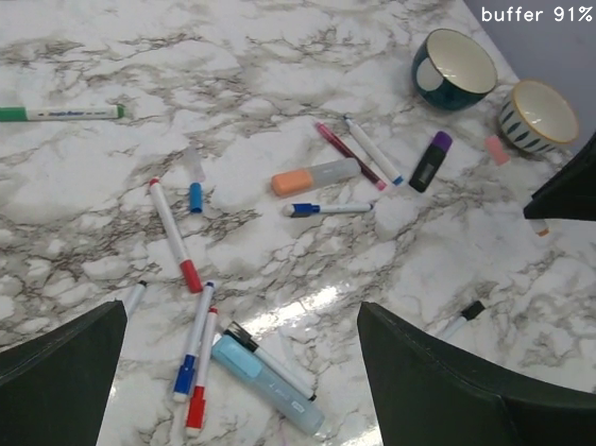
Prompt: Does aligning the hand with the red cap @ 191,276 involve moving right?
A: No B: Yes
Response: A

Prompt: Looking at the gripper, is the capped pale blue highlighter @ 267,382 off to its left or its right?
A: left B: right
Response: B

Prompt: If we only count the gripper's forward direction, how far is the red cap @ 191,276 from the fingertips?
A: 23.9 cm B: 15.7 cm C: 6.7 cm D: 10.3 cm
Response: B

